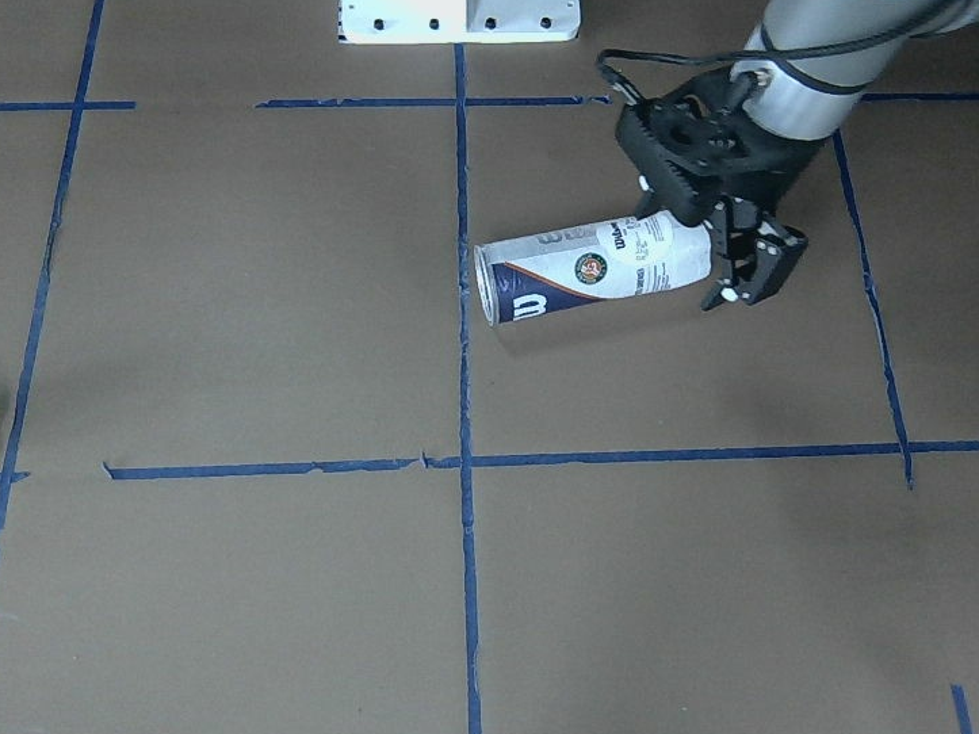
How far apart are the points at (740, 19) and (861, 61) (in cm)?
59.2
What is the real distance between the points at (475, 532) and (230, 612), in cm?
21.2
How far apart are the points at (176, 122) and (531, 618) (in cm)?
61.8
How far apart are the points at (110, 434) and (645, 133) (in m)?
0.559
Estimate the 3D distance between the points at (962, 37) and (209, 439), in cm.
92.2
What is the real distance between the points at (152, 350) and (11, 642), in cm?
26.9
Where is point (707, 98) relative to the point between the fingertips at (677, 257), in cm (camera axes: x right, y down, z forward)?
-0.6, -8.2, -15.6
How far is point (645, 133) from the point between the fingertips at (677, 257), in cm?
18.7
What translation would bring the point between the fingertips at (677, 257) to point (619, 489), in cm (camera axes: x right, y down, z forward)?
-3.6, 19.5, 10.0
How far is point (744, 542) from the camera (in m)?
0.815
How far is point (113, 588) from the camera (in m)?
0.777
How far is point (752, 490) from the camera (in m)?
0.839
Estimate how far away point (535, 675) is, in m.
0.762
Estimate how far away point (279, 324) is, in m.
0.883
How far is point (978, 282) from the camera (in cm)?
93.0
